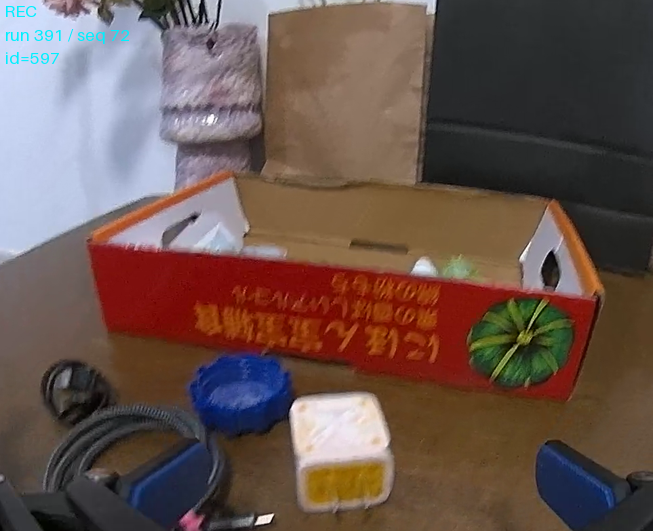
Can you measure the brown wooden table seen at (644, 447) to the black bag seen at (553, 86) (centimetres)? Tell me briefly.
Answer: About 35.9 centimetres, straight-line.
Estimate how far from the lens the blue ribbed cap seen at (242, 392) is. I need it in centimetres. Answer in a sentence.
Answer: The blue ribbed cap seen at (242, 392) sits about 25.6 centimetres away.
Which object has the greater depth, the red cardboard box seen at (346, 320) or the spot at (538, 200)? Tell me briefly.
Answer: The spot at (538, 200), it's more distant.
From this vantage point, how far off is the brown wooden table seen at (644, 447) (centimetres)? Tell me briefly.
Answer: Approximately 22.6 centimetres.
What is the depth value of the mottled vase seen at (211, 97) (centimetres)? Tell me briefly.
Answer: I'd estimate 57.3 centimetres.
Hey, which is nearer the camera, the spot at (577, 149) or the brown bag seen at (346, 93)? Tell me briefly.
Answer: It looks like the spot at (577, 149) is nearer.
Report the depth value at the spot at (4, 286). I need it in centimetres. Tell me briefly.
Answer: 44.0 centimetres.
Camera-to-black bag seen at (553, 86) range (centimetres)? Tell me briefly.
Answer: Looks like 44.4 centimetres.
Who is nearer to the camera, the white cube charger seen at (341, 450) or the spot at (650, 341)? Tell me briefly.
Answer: The white cube charger seen at (341, 450) is closest.
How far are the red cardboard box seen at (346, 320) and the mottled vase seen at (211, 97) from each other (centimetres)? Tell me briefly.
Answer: I get 39.9 centimetres.
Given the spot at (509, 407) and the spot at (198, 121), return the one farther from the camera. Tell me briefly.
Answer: The spot at (198, 121), by depth.
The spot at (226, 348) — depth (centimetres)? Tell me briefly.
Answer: Close to 32.4 centimetres.
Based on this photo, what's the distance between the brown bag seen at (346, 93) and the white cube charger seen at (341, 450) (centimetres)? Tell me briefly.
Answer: It comes to 46.7 centimetres.
